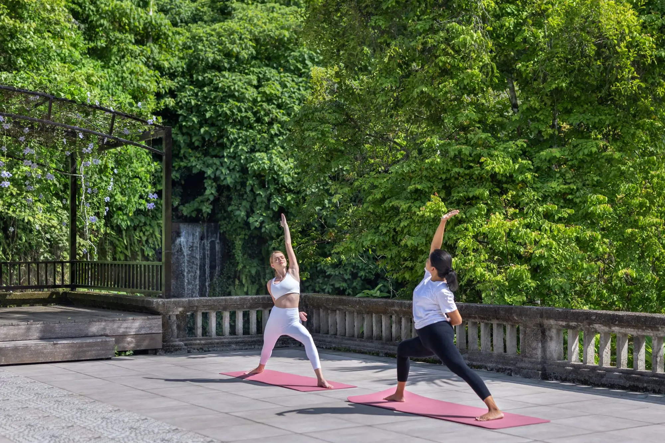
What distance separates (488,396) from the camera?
7250 millimetres

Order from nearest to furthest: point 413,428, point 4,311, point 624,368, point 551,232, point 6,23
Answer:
point 413,428 < point 624,368 < point 551,232 < point 4,311 < point 6,23

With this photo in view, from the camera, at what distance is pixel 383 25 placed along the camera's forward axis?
14.3 m

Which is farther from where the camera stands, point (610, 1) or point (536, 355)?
point (610, 1)

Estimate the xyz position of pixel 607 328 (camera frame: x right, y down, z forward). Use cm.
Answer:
(330, 128, 956)

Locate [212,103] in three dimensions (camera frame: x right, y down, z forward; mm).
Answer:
(-4035, -3984, 26859)

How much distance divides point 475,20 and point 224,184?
1491cm

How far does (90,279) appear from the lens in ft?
55.8

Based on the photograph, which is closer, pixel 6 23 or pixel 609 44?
pixel 609 44

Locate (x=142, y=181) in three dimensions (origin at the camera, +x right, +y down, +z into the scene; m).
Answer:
(-5.85, -1.23, 24.55)

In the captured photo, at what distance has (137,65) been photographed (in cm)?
2498

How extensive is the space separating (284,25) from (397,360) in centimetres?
2236

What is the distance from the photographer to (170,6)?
3003cm

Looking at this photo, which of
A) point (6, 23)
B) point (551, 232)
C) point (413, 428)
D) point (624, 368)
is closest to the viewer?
point (413, 428)

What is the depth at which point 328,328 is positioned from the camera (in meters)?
14.0

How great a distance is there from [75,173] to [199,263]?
37.5 ft

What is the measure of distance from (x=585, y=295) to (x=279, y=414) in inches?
302

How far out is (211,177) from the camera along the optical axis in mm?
26984

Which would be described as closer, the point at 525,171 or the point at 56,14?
the point at 525,171

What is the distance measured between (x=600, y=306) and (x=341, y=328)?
442cm

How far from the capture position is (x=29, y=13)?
72.2 feet

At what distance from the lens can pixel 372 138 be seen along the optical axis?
1627 cm

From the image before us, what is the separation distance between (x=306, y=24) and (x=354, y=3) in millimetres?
1337
